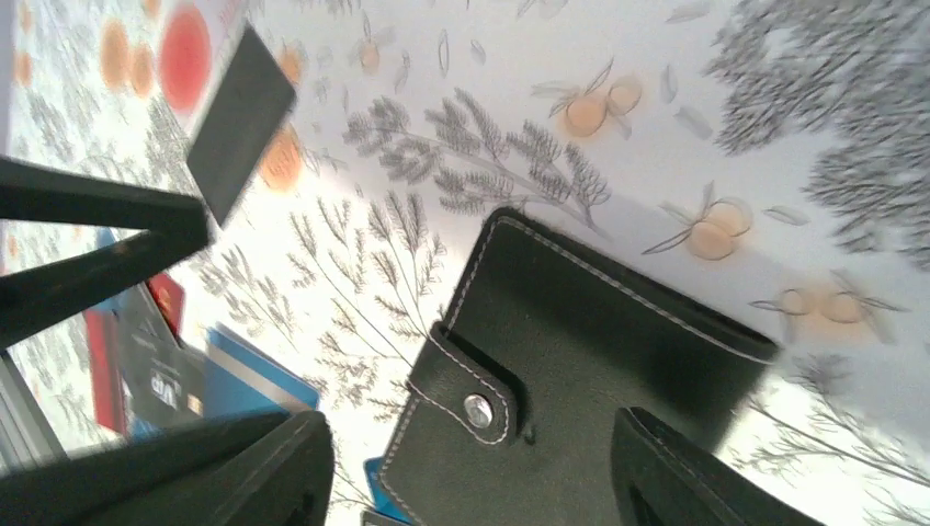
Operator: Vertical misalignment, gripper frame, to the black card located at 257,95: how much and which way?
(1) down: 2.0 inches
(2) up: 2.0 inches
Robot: 2
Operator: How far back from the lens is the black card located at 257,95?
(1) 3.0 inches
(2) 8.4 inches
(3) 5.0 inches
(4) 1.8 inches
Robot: 2
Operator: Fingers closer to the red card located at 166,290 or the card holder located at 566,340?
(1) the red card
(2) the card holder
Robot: 2
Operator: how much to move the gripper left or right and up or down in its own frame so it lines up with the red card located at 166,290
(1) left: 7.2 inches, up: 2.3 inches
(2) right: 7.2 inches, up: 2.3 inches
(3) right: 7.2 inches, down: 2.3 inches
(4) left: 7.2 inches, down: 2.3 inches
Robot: 4
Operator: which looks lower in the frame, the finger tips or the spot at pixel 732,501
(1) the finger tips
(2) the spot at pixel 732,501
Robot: 2
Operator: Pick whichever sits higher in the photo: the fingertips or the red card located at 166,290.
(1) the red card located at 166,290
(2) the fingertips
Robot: 1
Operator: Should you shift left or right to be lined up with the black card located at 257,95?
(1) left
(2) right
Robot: 1
